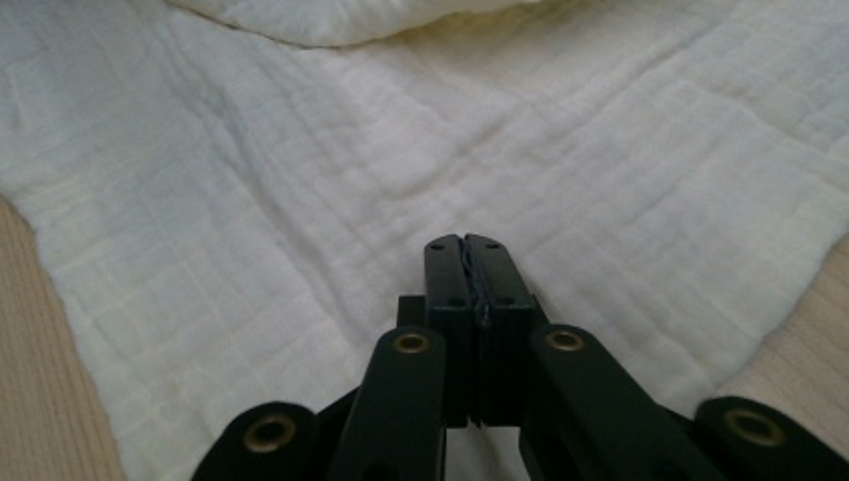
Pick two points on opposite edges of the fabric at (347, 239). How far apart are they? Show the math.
Physical size ≈ 22.3 cm
Opposite edges: (39, 239), (835, 239)
Size in the image = 835 − 39 = 796 px
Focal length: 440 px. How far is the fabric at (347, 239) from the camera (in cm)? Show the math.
Depth = focal length × physical size / size in the image = 440 × 22.3 / 796 = 12.3 cm
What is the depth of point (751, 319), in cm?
10.4
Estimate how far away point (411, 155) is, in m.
0.132
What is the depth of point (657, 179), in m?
0.122
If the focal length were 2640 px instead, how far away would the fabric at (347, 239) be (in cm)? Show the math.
Depth = focal length × physical size / size in the image = 2640 × 22.3 / 796 = 74.0 cm
